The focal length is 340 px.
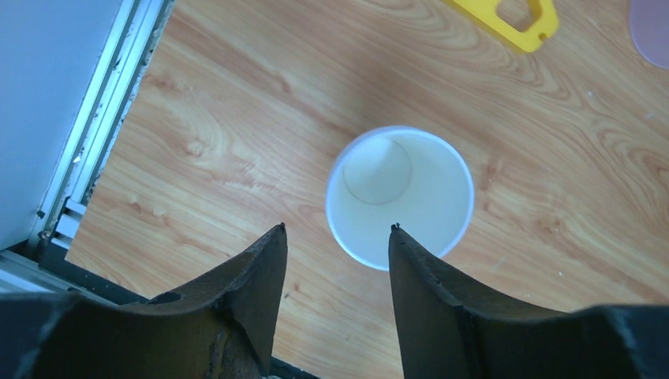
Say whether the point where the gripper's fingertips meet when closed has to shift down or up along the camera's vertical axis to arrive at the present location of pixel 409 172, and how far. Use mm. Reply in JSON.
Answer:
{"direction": "up", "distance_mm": 36}

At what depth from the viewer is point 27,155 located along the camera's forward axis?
12.14 inches

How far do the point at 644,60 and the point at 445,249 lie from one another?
0.284 metres

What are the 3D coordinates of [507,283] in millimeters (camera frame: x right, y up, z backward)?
(177, -97, -360)

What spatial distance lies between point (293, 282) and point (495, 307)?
0.994ft

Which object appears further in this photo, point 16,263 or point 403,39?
point 16,263

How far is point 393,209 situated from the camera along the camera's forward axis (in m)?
0.309

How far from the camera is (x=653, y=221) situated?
34.8 cm

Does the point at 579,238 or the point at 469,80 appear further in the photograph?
the point at 579,238

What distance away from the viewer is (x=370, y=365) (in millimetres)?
379

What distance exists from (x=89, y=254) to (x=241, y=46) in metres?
0.255

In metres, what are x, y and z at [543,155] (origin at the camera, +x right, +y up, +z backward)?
(0.197, 0.036, -0.328)

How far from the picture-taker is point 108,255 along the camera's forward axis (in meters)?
0.339

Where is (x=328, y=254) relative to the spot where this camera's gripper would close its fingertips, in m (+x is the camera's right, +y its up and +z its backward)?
(-0.011, -0.045, -0.197)

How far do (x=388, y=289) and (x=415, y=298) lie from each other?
272 mm

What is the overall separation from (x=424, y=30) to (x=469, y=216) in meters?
0.183

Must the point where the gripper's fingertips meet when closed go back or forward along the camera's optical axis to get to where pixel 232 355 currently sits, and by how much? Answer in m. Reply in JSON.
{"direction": "back", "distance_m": 0.079}

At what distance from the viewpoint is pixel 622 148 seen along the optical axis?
32.9cm

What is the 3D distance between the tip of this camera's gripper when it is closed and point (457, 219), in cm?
9.9

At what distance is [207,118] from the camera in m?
0.311

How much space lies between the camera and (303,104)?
310mm

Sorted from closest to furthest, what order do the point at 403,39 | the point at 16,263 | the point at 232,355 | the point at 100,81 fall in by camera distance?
1. the point at 232,355
2. the point at 403,39
3. the point at 100,81
4. the point at 16,263

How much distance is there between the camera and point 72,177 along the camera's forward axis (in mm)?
340

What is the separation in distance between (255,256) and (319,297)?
26.9 centimetres

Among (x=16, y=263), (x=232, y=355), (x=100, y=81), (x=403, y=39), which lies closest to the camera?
(x=232, y=355)

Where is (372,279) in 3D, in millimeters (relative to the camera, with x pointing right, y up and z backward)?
(33, -90, -354)
